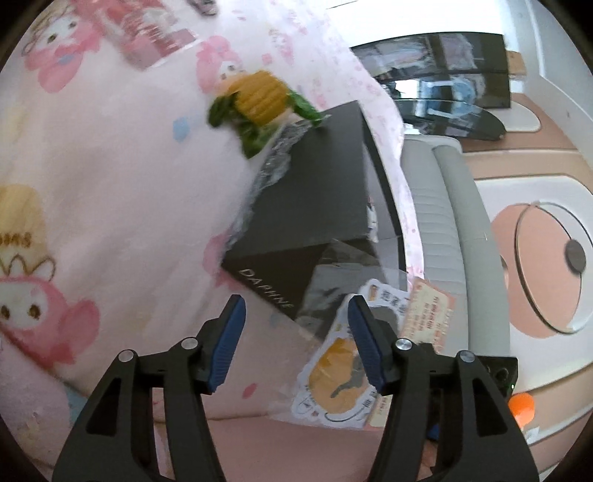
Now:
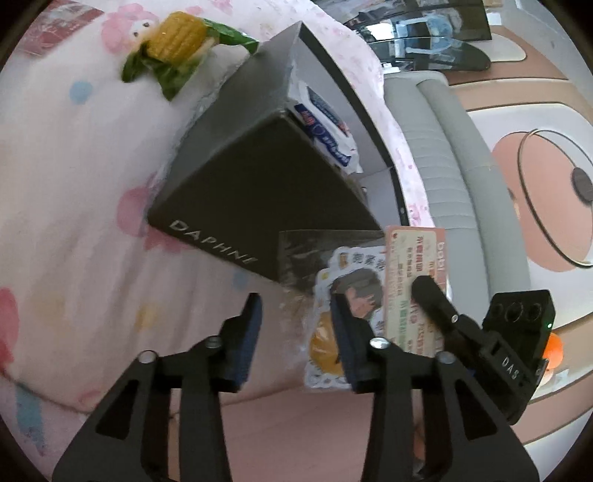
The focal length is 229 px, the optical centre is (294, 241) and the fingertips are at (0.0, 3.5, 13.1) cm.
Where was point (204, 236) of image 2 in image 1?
[263, 283]
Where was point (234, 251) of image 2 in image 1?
[279, 297]
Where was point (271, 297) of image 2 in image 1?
[289, 336]
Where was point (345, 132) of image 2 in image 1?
[371, 206]
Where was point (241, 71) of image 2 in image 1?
[304, 142]
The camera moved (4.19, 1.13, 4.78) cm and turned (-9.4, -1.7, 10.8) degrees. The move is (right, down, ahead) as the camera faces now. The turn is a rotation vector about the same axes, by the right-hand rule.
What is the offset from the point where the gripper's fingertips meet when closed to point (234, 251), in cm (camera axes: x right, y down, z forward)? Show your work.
Match in image 1: (279, 297)
Lens distortion: small
With the camera's turn undone = (279, 297) rotated by (9.4, 1.7, -10.8) degrees = (293, 260)
Shift in x = 293 − 234 = 59 px
Pixels from centre = 293 − 294 = -1 px
Depth = (focal length × move right − pixels from centre × move ahead) / shift = (229 × 4.19 − (-1) × 4.78) / 59 = (959.51 − (-4.78)) / 59 = 964.29 / 59 = 16.3 cm
Right of the camera ≈ -4.5 cm
Down from the camera ≈ 0.8 cm
From the fingertips = (right, down, depth) − fingertips = (-4.5, 0.8, 16.3) − (0.0, 3.5, 13.1) = (-4.5, -2.7, 3.2) cm
Is that point where the fingertips would close? no
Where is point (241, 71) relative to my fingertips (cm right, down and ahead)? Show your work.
Match in image 1: (304, 142)
Lens distortion: too large to triangulate
Depth ≈ 14.5 cm
Right of the camera ≈ -4.4 cm
Down from the camera ≈ -13.9 cm
From the fingertips = (right, down, depth) − fingertips = (-4.4, -13.9, 14.5) − (0.0, 3.5, 13.1) = (-4.4, -17.4, 1.4) cm
Is that point where the fingertips would close? no
